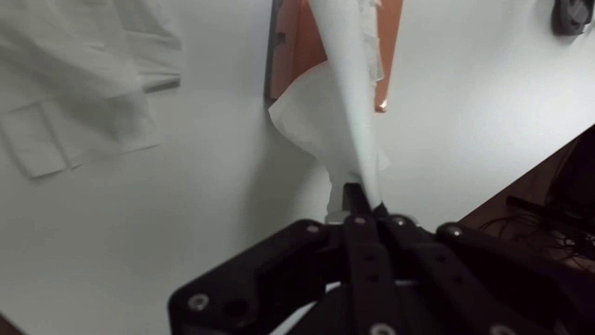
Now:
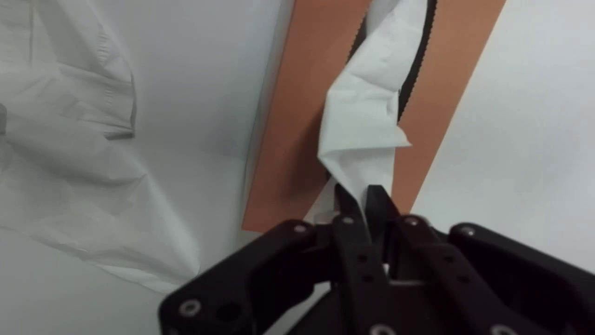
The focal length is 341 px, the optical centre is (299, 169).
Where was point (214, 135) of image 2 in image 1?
[238, 78]
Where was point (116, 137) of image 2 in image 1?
[167, 86]
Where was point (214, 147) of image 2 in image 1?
[238, 89]
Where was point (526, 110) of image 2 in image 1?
[440, 43]
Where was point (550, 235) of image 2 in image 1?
[478, 137]
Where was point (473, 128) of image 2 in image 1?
[410, 58]
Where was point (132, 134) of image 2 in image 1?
[178, 82]
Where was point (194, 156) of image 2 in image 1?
[224, 97]
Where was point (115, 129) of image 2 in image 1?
[168, 77]
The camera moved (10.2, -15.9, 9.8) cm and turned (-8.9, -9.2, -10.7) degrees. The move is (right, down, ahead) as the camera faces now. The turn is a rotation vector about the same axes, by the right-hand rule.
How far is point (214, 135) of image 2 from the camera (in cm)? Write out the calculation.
Same point in image 1: (238, 78)
Lens distortion: small
Without the rotation = (238, 78) rotated by (8.9, 9.2, 10.7) degrees = (315, 15)
Disparity in y = 15 − 135 = -120 px
Pixels from centre = 15 − 169 = -154 px
Depth = (focal length × move down − pixels from centre × move ahead) / disparity = (341 × (-15.9) − (-154) × 9.8) / (-120) = (-5421.9 − (-1509.2)) / (-120) = -3912.7 / (-120) = 32.6 cm
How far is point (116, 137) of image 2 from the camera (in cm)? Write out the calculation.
Same point in image 1: (167, 86)
Lens distortion: small
Without the rotation = (167, 86) rotated by (8.9, 9.2, 10.7) degrees = (244, 14)
Disparity in x = 244 − 116 = 128 px
Pixels from centre = 244 − 299 = -55 px
Depth = (focal length × move right − pixels from centre × move ahead) / disparity = (341 × 10.2 − (-55) × 9.8) / 128 = (3478.2 − (-539)) / 128 = 4017.2 / 128 = 31.4 cm
